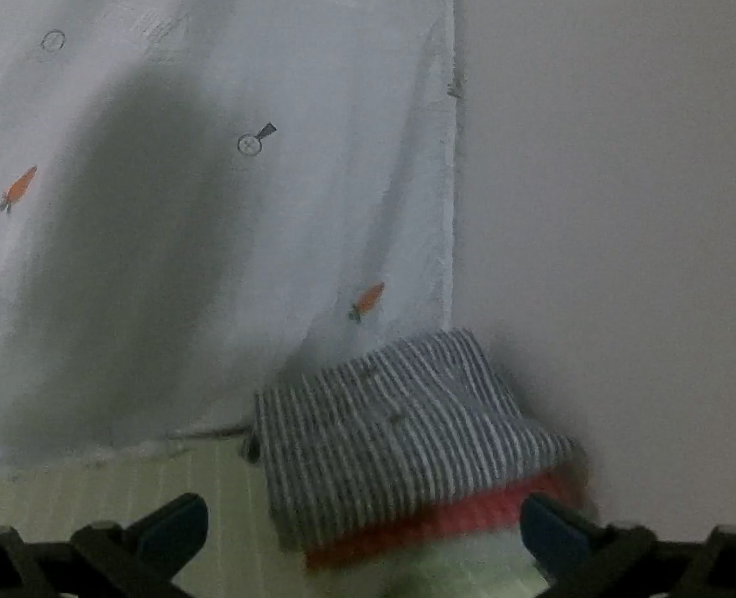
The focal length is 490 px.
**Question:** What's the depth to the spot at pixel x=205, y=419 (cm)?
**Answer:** about 61.1cm

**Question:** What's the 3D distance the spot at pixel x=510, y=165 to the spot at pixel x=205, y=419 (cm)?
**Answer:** about 50.0cm

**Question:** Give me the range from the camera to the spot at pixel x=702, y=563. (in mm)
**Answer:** about 63mm

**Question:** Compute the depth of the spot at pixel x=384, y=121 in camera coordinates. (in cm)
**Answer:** about 61.6cm

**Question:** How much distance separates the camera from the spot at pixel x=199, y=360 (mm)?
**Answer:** about 590mm

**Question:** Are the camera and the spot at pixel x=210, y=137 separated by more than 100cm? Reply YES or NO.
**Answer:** NO

